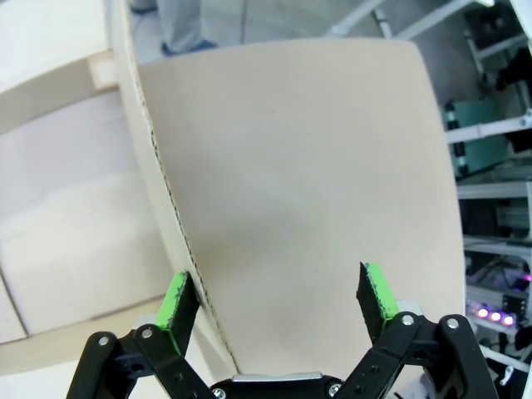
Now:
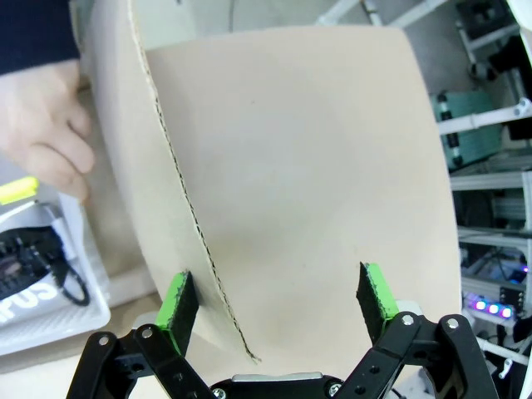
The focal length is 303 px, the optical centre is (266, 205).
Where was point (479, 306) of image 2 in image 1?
[481, 313]
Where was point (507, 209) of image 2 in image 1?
[511, 217]
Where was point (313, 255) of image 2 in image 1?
[326, 257]
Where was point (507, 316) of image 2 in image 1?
[509, 324]
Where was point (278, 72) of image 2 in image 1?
[296, 82]
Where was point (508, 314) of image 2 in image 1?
[510, 322]
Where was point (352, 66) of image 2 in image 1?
[365, 78]
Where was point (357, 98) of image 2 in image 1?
[369, 108]
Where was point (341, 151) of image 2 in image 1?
[353, 159]
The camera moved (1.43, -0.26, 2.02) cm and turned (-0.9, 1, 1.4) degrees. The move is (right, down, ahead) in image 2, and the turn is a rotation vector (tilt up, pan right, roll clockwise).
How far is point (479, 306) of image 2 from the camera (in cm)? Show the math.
In image 1: (481, 313)
Lens distortion: too large to triangulate
Depth ~ 150.2 cm
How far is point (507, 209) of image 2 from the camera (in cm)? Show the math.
In image 1: (511, 217)
Lens distortion: too large to triangulate
Depth ~ 133.2 cm
